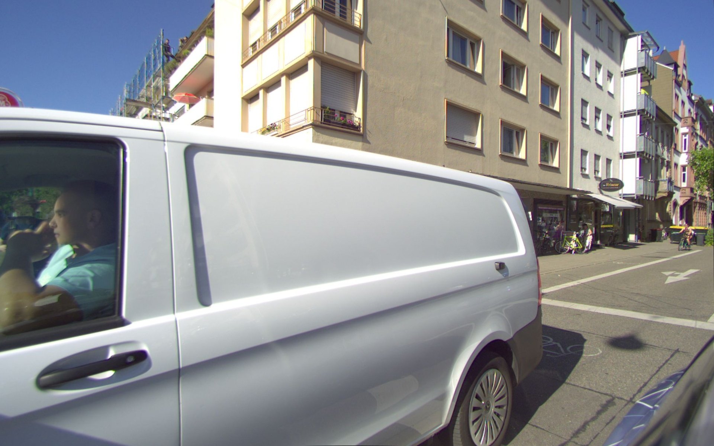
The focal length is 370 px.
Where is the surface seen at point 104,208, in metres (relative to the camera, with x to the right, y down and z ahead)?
(-0.93, -0.04, 1.39)

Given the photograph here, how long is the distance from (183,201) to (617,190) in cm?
2978

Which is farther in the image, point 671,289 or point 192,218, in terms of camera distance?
point 671,289

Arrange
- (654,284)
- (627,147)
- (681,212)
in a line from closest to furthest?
(654,284), (627,147), (681,212)

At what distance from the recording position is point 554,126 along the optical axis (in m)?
18.4

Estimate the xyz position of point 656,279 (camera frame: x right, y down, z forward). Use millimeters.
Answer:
(8122, 1567, 9854)

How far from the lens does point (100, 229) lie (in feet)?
4.46

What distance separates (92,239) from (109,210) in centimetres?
12

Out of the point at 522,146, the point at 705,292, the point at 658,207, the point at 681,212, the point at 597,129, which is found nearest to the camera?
the point at 705,292

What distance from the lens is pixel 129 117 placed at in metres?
1.21

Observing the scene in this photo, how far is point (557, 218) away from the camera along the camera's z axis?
20914mm

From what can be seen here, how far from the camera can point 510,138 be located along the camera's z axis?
16258mm

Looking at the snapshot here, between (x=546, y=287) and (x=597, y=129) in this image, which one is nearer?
(x=546, y=287)

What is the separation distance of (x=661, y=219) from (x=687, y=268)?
1011 inches

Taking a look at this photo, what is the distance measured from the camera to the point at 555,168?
1840 cm

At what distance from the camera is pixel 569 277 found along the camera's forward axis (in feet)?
33.6

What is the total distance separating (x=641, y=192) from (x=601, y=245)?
6019 mm

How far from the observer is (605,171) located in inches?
915

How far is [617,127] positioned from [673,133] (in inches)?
688

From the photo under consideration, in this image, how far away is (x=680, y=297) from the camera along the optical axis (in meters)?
7.43

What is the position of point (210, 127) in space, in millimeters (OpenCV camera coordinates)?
(-480, -299, 1251)

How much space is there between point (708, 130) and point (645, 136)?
3679cm

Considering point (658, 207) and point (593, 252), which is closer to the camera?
point (593, 252)
